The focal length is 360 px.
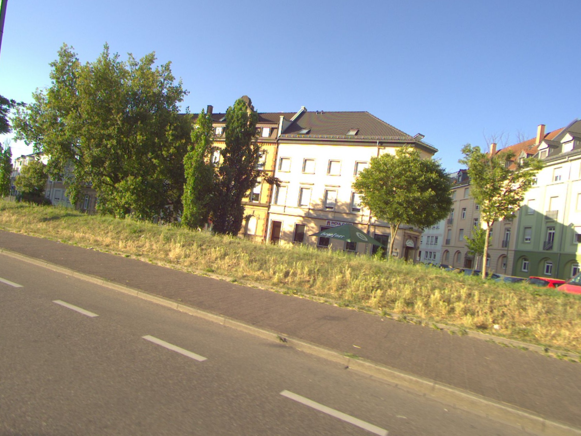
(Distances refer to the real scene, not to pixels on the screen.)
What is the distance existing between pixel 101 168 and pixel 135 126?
3.61m

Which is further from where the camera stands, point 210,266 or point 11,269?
point 210,266

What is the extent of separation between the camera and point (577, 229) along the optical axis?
38.0 meters

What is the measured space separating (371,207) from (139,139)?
14727 mm

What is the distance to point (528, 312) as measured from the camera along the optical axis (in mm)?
7639

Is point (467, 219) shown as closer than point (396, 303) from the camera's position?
No

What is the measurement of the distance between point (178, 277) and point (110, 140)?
54.7 ft

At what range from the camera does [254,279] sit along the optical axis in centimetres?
907

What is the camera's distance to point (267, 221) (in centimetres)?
3755

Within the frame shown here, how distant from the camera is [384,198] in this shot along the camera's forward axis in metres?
21.0

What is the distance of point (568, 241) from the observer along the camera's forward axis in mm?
38566

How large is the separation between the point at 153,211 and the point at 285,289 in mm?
16258

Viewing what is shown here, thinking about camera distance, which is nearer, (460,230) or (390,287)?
(390,287)

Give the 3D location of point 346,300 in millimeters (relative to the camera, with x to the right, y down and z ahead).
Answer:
(1236, 1772, 8048)

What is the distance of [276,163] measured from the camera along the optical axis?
37862mm

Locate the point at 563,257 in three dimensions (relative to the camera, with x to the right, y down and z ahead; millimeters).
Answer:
(28315, 3983, 38870)

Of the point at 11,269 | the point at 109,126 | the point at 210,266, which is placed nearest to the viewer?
the point at 11,269

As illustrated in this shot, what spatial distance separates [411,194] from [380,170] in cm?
277

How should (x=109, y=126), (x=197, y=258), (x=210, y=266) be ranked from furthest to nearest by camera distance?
(x=109, y=126), (x=197, y=258), (x=210, y=266)

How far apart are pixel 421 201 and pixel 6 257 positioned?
18.2 m

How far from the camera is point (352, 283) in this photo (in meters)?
8.84

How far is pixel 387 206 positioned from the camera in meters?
21.2

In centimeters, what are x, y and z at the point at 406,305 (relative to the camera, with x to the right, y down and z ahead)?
(255, 186, 802)
